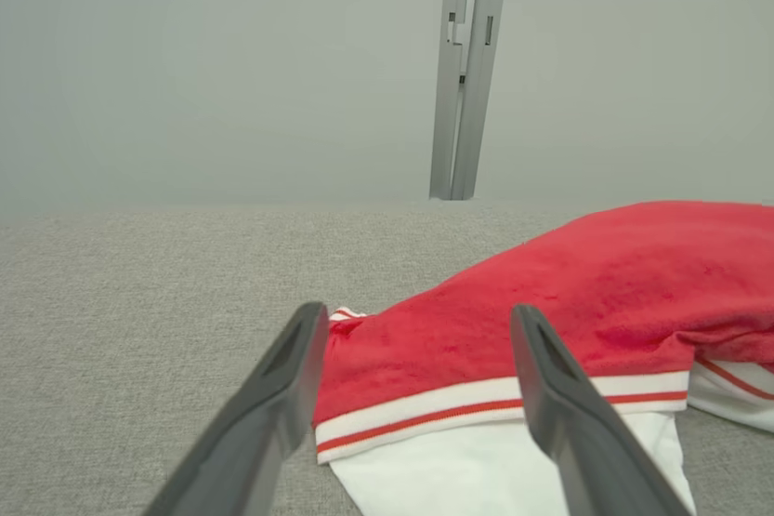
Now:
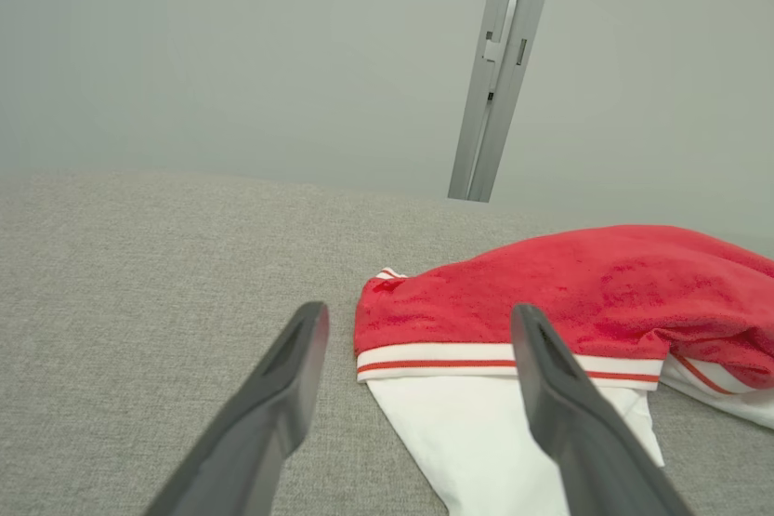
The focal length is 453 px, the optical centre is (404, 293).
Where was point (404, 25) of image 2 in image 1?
[359, 17]
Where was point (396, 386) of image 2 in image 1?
[364, 463]
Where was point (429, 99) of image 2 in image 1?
[396, 92]
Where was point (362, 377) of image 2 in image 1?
[323, 459]
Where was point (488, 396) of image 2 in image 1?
[479, 453]
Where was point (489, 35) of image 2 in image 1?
[452, 16]
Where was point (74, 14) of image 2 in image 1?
[7, 49]
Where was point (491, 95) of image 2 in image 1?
[462, 79]
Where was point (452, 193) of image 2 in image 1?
[433, 193]
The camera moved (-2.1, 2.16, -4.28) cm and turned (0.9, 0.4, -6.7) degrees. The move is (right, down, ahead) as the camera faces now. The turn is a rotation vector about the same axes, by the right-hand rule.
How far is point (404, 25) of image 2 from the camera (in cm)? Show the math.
In image 1: (359, 17)
Lens distortion: small
Without the rotation = (359, 17) rotated by (-0.9, -0.4, 6.7) degrees = (388, 23)
Parallax in x = 388 - 404 = -16 px
Pixels from centre = 388 - 404 = -16 px
Depth = (focal length * move right - pixels from centre * move ahead) / parallax = (453 * (-2.1) - (-16) * (-4.28)) / (-16) = (-951.3 - 68.48) / (-16) = -1019.78 / (-16) = 63.7 cm
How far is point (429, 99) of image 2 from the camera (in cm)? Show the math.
In image 1: (396, 92)
Lens distortion: small
Without the rotation = (396, 92) rotated by (-0.9, -0.4, 6.7) degrees = (416, 101)
Parallax in x = 416 - 429 = -13 px
Pixels from centre = 416 - 404 = 12 px
Depth = (focal length * move right - pixels from centre * move ahead) / parallax = (453 * (-2.1) - 12 * (-4.28)) / (-13) = (-951.3 - (-51.36)) / (-13) = -899.94 / (-13) = 69.2 cm
